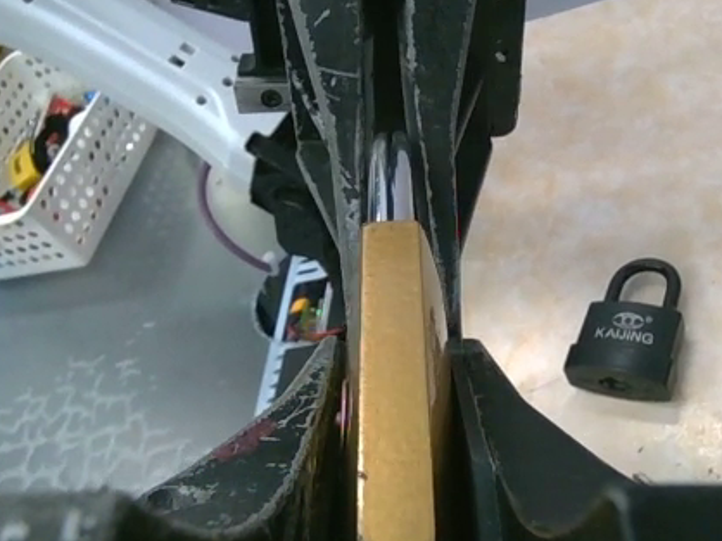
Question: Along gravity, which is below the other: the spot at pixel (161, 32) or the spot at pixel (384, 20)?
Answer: The spot at pixel (161, 32)

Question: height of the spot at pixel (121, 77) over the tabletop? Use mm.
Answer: 202 mm

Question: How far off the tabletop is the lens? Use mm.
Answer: 374 mm

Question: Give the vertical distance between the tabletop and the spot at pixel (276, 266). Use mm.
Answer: 0 mm

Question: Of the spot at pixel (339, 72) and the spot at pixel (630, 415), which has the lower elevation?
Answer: The spot at pixel (630, 415)

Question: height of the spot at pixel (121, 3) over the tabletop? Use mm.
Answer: 229 mm

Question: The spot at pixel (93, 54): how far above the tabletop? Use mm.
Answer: 218 mm

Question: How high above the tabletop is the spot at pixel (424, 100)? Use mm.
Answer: 287 mm

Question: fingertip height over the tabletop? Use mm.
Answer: 258 mm

